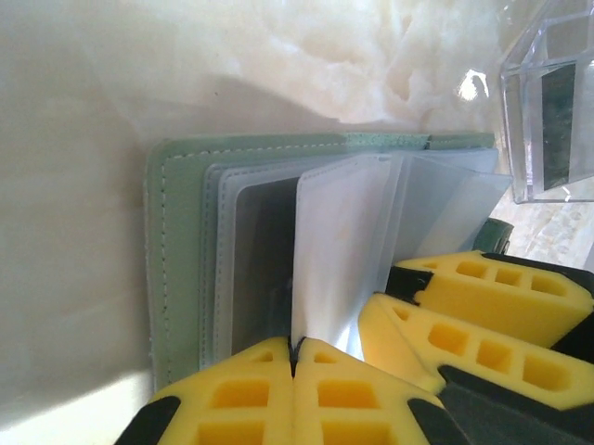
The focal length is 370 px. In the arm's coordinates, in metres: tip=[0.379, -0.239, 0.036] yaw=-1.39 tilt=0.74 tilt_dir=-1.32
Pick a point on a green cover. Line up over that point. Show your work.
Green cover: at (181, 250)
Going straight down, the gripper lands at: (264, 334)
Offset right in the image ≈ -0.020 m
Offset up in the image ≈ 0.031 m
Image right, in the arm's axes = (cos(yaw), sin(yaw)) = (cos(-1.39), sin(-1.39)) = (0.180, -0.984)
Image up, in the arm's axes = (-sin(yaw), cos(yaw)) = (0.984, 0.180)
Move = offset right * image right + offset up * image up = -0.020 * (0.180, -0.984) + 0.031 * (0.984, 0.180) = (0.027, 0.025) m
Target = tip + move = (0.379, -0.239) + (0.027, 0.025) = (0.406, -0.214) m
Distance to move = sqrt(0.027^2 + 0.025^2) = 0.037 m
Lined up before the move (within 0.02 m)? 0.037 >= 0.02, so no
